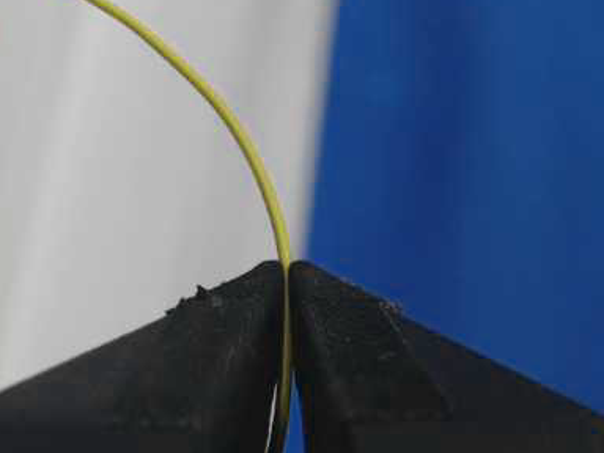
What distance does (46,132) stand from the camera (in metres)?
0.301

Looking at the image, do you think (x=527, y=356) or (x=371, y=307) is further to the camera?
(x=527, y=356)

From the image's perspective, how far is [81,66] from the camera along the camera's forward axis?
1.027 feet

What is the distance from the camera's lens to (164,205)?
305 millimetres

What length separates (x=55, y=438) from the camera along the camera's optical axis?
0.073 m

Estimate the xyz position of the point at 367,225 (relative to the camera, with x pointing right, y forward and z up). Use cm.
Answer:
(2.1, 32.0, 0.0)

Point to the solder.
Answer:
(213,101)

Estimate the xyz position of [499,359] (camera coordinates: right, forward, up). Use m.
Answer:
(0.061, 0.311, -0.041)

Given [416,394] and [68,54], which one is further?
[68,54]

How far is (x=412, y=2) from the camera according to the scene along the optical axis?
349 millimetres

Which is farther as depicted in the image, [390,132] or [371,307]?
[390,132]

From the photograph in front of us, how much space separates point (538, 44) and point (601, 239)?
72mm

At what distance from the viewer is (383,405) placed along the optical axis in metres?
0.083

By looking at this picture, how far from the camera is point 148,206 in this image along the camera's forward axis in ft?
0.998

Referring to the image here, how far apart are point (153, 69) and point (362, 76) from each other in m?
0.070

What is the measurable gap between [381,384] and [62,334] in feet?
0.697

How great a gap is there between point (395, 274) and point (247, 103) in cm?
7.2

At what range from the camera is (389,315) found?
11.8 cm
